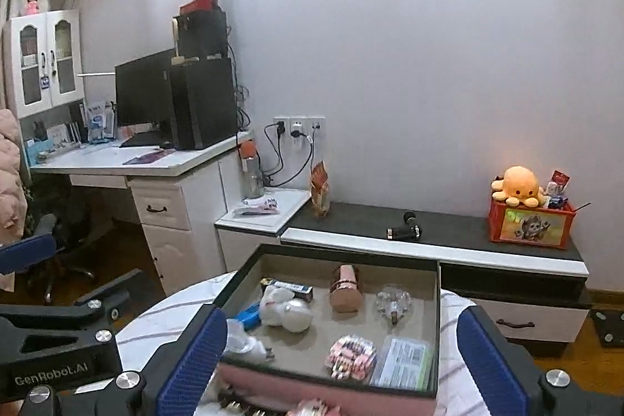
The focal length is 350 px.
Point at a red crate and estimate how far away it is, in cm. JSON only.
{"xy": [531, 226], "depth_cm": 112.9}
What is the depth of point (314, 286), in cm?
51.5
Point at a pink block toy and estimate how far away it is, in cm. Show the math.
Position in the image: (352, 357)
Edges: (328, 355), (375, 362)
Size in the image = sqrt((375 - 328)**2 + (362 - 355)**2) = 48 px
Real size ~ 5.2 cm
Depth = focal length * real size / size in the image = 350 * 5.2 / 48 = 37.9 cm
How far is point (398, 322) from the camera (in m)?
0.44
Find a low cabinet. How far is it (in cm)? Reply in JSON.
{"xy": [436, 237], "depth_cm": 124.5}
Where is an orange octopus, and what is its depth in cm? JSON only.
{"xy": [517, 184], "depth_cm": 110.4}
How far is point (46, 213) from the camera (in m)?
1.42
